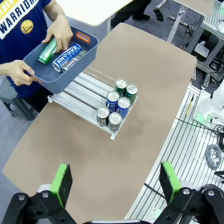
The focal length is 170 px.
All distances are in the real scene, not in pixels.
> Measure how far the spot at (189, 113) and the spot at (8, 153) are from each other.
The distance is about 1.740 metres.
> In terms of distance to the camera, which is greater: the green can located at (46, 52) or the spot at (88, 142)?
The spot at (88, 142) lies farther out.
> What's the camera's distance to the dispenser located at (80, 91)?
The dispenser located at (80, 91) sits about 0.838 metres away.
> What's the distance between the green can located at (46, 52) and the spot at (36, 186)?
0.576 metres or so.
> what depth is the spot at (36, 186) at
The depth is 0.652 metres.
> Work out how far the spot at (88, 142) is from the dispenser located at (80, 91).
My estimate is 0.267 metres.
